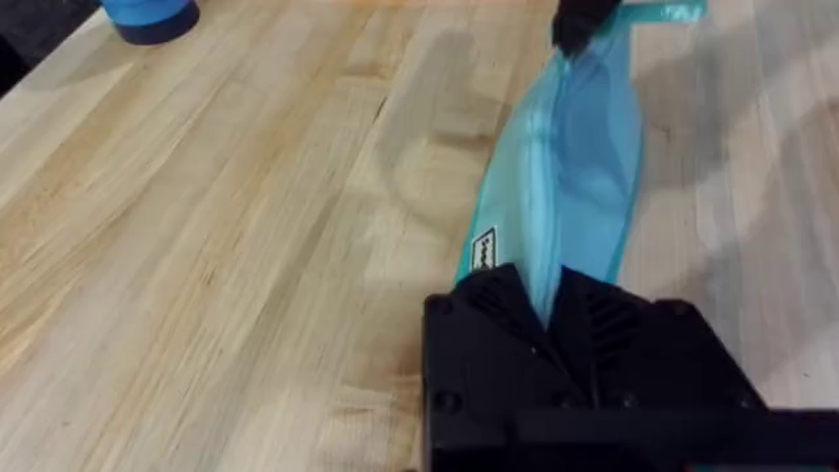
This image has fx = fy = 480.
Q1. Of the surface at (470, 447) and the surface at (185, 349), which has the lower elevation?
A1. The surface at (185, 349).

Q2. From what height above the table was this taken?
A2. 0.252 m.

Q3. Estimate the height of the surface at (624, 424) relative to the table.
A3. 0.174 m.

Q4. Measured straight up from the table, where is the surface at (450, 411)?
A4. 0.168 m.

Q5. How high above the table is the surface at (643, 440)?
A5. 0.175 m.

